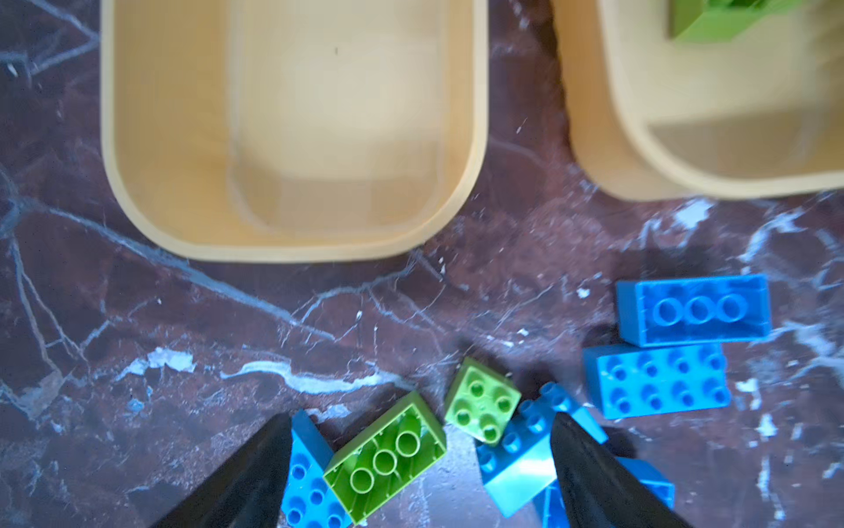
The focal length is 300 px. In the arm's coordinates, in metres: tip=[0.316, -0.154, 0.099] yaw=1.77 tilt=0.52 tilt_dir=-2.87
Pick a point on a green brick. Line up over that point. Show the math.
Green brick: pixel (482, 400)
Going straight down, the gripper lands at: (424, 359)
Offset right in the picture ≈ 0.033 m
Offset up in the picture ≈ -0.016 m
Picture right, in the arm's axes = (cos(yaw), sin(yaw)) = (cos(1.77), sin(1.77)) = (-0.198, 0.980)
Picture up, in the arm's axes = (-sin(yaw), cos(yaw)) = (-0.980, -0.198)
Move = offset right * picture right + offset up * picture up = 0.033 * (-0.198, 0.980) + (-0.016) * (-0.980, -0.198) = (0.009, 0.036) m
Goal = tip + move = (0.316, -0.154) + (0.009, 0.036) = (0.325, -0.118) m
Length of the move = sqrt(0.009^2 + 0.036^2) = 0.037 m
Lined up before the move (within 0.02 m)? 0.037 >= 0.02, so no
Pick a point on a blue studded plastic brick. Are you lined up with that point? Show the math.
Blue studded plastic brick: pixel (710, 309)
Going straight down, the gripper lands at: (424, 359)
Offset right in the picture ≈ 0.150 m
Offset up in the picture ≈ 0.031 m
Picture right, in the arm's axes = (cos(yaw), sin(yaw)) = (cos(1.77), sin(1.77)) = (-0.198, 0.980)
Picture up, in the arm's axes = (-sin(yaw), cos(yaw)) = (-0.980, -0.198)
Move = offset right * picture right + offset up * picture up = 0.150 * (-0.198, 0.980) + 0.031 * (-0.980, -0.198) = (-0.060, 0.141) m
Goal = tip + move = (0.316, -0.154) + (-0.060, 0.141) = (0.256, -0.013) m
Length of the move = sqrt((-0.060)^2 + 0.141^2) = 0.153 m
Lined up (within 0.02 m)? 0.153 >= 0.02, so no
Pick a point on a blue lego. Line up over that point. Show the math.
Blue lego: pixel (312, 508)
Going straight down, the gripper lands at: (424, 359)
Offset right in the picture ≈ -0.063 m
Offset up in the picture ≈ -0.073 m
Picture right, in the arm's axes = (cos(yaw), sin(yaw)) = (cos(1.77), sin(1.77)) = (-0.198, 0.980)
Picture up, in the arm's axes = (-sin(yaw), cos(yaw)) = (-0.980, -0.198)
Move = offset right * picture right + offset up * picture up = -0.063 * (-0.198, 0.980) + (-0.073) * (-0.980, -0.198) = (0.084, -0.047) m
Goal = tip + move = (0.316, -0.154) + (0.084, -0.047) = (0.400, -0.201) m
Length of the move = sqrt(0.084^2 + (-0.047)^2) = 0.096 m
Lined up before the move (within 0.02 m)? 0.096 >= 0.02, so no
